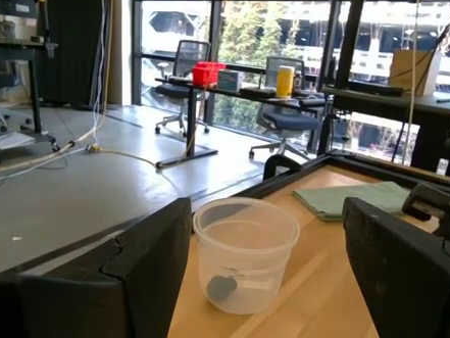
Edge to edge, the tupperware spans 0.09 m.
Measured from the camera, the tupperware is 0.29 m away.
